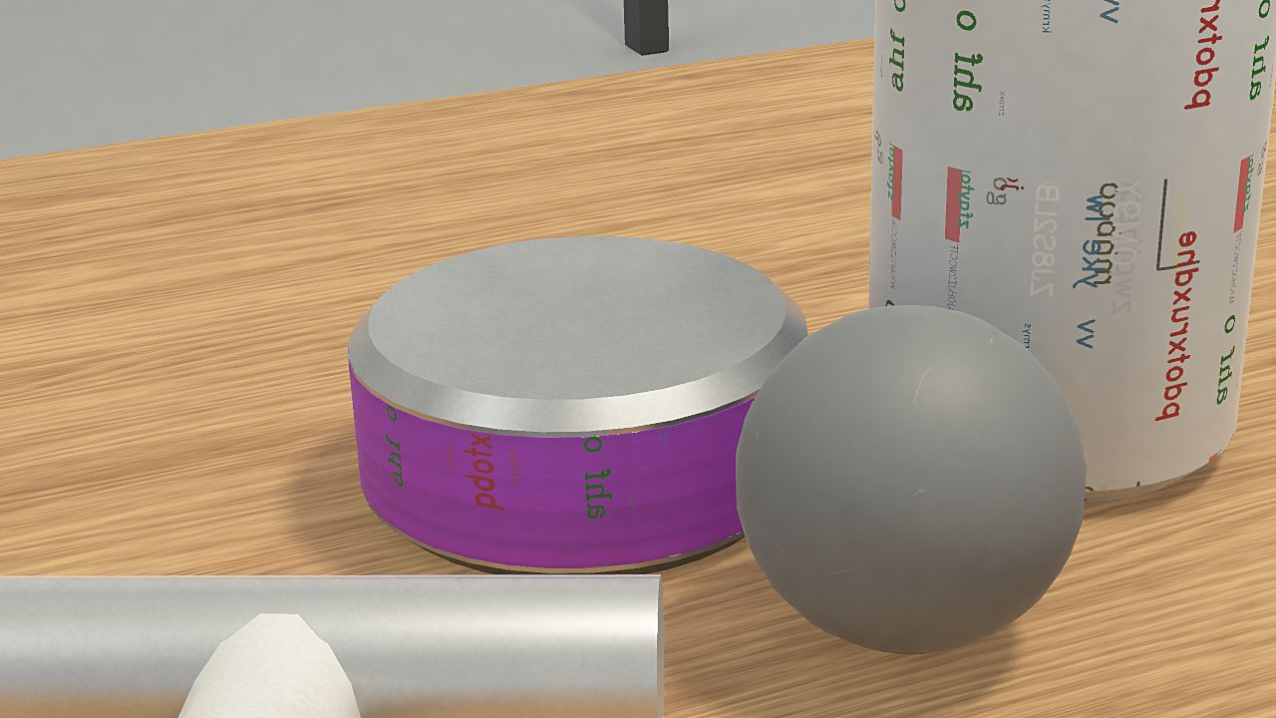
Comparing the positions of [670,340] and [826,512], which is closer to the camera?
[826,512]

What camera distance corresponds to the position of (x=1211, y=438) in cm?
34.9

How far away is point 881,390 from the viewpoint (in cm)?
28.0

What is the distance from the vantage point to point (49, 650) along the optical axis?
0.274 meters

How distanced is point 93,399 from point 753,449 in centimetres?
17.4

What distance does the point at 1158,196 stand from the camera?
32.0 cm

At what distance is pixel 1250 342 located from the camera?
1.357 ft

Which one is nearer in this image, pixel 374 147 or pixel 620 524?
pixel 620 524

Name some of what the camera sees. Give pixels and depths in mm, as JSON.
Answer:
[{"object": "ball", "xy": [910, 479], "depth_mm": 275}]

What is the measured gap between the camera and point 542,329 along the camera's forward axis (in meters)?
0.343

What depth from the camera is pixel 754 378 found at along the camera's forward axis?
327 mm

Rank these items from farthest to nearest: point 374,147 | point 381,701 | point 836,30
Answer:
point 836,30
point 374,147
point 381,701

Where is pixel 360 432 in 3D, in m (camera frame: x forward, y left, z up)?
(0.343, 0.050, -0.013)

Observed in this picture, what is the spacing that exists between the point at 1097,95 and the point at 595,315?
9.7 centimetres

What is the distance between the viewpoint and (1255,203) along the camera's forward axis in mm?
337

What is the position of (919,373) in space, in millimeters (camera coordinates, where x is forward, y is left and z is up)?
(281, -42, -2)

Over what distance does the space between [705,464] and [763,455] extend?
35 millimetres

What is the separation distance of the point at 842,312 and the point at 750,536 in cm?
14.7
